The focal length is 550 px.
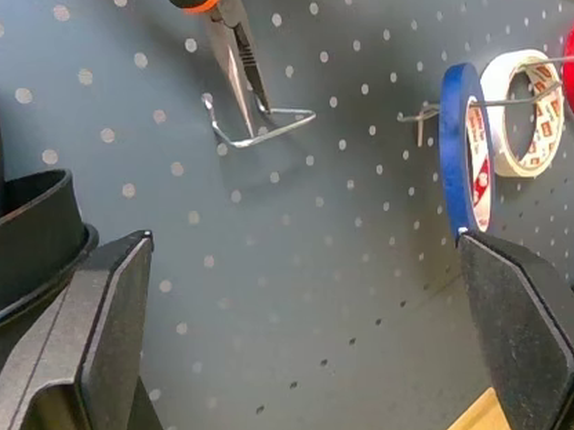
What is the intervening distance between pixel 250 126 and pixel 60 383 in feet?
0.677

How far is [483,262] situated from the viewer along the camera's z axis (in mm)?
118

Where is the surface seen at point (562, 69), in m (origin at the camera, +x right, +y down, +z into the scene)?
(0.237, -0.125, 0.471)

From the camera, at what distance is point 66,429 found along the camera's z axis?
0.080 meters

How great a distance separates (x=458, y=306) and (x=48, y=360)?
391 mm

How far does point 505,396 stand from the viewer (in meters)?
0.106

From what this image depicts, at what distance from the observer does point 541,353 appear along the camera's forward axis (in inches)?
3.60

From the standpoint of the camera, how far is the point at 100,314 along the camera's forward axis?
92 millimetres

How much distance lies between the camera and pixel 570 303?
0.094m

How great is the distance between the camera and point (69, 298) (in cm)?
9.4

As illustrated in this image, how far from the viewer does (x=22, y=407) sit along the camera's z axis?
0.072m

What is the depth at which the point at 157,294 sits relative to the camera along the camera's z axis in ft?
0.842

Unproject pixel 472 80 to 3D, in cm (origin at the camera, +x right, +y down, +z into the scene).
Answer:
(11.3, -8.2, 33.4)

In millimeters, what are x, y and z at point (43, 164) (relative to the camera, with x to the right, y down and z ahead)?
(-97, -20, 219)
